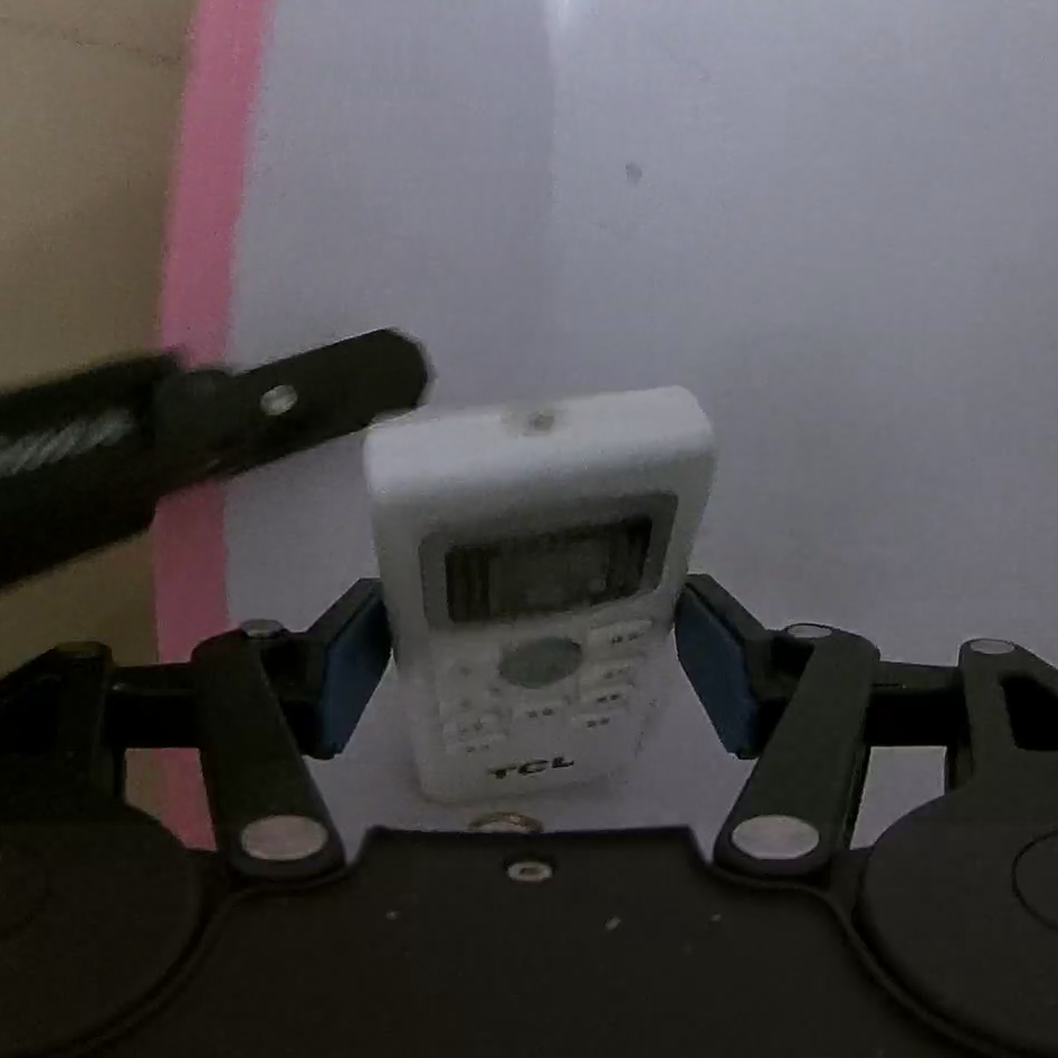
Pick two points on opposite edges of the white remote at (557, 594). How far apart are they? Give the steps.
Actual size ≈ 4.2 cm
Endpoints: (390, 612), (681, 582)
Size in pixels = √((681 − 390)² + (612 − 582)²) = 293 px
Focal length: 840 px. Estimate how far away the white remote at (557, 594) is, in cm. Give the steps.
Distance = focal length × actual size ÷ size in pixels = 840 × 4.2 ÷ 293 = 12.0 cm
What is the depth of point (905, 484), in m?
0.17
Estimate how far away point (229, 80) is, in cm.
16.1
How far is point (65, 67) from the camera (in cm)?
21.5
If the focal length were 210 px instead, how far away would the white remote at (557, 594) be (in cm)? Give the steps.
Distance = focal length × actual size ÷ size in pixels = 210 × 4.2 ÷ 293 = 3.0 cm
